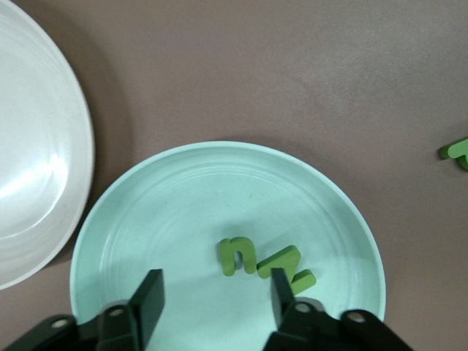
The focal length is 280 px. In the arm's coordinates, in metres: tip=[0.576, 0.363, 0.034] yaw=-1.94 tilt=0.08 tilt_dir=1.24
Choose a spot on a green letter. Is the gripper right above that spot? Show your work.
Green letter: at (243, 245)
Where the gripper would land: (222, 261)
Gap right in the picture: about 0.014 m
Gap up in the picture: about 0.011 m
Picture right, in the arm's axes = (cos(yaw), sin(yaw)) = (cos(-1.94), sin(-1.94)) = (-0.361, -0.933)
Picture up, in the arm's axes = (-sin(yaw), cos(yaw)) = (0.933, -0.361)
Move = gap right * picture right + gap up * picture up = 0.014 * (-0.361, -0.933) + 0.011 * (0.933, -0.361) = (0.005, -0.017) m
New position = tip + move = (0.576, 0.363) + (0.005, -0.017) = (0.581, 0.346) m
Distance to move = sqrt(0.005^2 + (-0.017)^2) = 0.018 m
Lined up (within 0.02 m)? 0.018 < 0.02, so yes
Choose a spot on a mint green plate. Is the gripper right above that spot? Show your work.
Mint green plate: at (195, 195)
Where the gripper would land: (222, 261)
Gap right in the picture: about -0.018 m
Gap up in the picture: about 0.043 m
Picture right, in the arm's axes = (cos(yaw), sin(yaw)) = (cos(-1.94), sin(-1.94)) = (-0.361, -0.933)
Picture up, in the arm's axes = (-sin(yaw), cos(yaw)) = (0.933, -0.361)
Move = gap right * picture right + gap up * picture up = -0.018 * (-0.361, -0.933) + 0.043 * (0.933, -0.361) = (0.047, 0.001) m
New position = tip + move = (0.576, 0.363) + (0.047, 0.001) = (0.623, 0.364) m
Distance to move = sqrt(0.047^2 + 0.001^2) = 0.047 m
Lined up (within 0.02 m)? 0.047 >= 0.02, so no
